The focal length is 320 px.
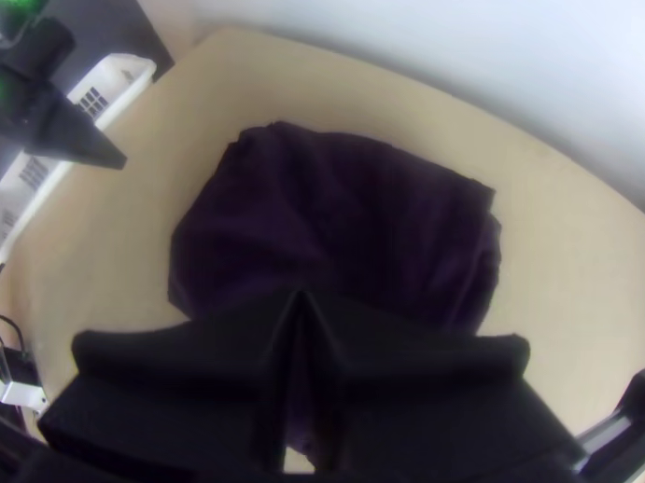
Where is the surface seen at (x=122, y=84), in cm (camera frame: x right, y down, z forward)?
(-56.9, -43.6, 70.2)

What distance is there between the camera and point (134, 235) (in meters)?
0.349

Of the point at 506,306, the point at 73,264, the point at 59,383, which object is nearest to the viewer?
the point at 506,306

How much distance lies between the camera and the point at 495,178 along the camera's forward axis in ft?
0.968

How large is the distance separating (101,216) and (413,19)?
549 millimetres

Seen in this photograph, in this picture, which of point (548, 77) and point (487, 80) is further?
point (487, 80)

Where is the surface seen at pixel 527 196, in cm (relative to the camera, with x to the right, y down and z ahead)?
(21.3, -4.1, 28.1)

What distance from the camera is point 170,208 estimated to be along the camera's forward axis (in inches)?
13.96

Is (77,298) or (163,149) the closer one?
(77,298)

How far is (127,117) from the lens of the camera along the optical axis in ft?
1.504

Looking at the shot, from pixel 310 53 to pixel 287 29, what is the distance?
235mm

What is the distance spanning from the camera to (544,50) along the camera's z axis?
28.7 centimetres

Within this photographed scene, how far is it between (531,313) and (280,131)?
27.9 centimetres

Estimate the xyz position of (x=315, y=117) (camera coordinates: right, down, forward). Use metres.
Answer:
(-0.007, -0.149, 0.367)

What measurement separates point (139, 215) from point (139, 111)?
9.08 inches

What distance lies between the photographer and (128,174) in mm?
396

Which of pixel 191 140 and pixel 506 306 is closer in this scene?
pixel 506 306

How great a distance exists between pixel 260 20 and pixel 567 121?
65.4cm

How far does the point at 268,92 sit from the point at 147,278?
0.290m

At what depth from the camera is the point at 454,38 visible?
373 millimetres

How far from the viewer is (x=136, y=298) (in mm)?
315

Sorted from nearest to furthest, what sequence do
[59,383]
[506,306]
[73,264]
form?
[506,306], [59,383], [73,264]

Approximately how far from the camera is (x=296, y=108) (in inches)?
14.99
